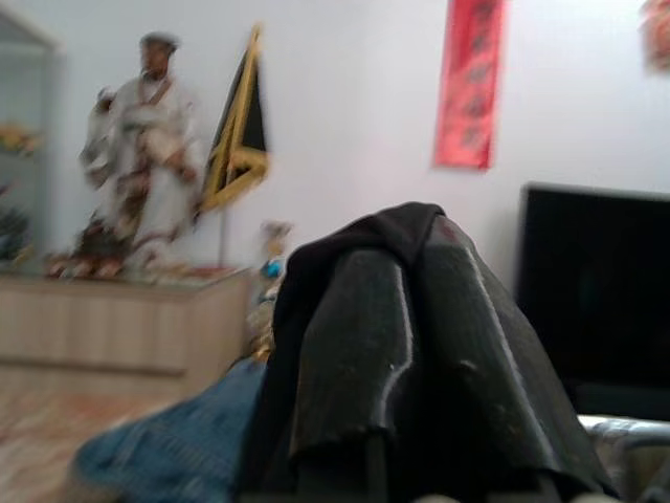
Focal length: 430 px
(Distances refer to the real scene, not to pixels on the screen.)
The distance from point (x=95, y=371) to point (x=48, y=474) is 40.7 cm.
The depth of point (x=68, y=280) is 85.4 cm.
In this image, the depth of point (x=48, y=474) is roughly 47.4 cm.
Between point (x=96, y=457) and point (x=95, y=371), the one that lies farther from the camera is point (x=95, y=371).
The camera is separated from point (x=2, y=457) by 49.8 cm.
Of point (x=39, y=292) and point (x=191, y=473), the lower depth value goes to point (x=191, y=473).
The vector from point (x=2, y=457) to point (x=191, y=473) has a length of 25.9 cm.
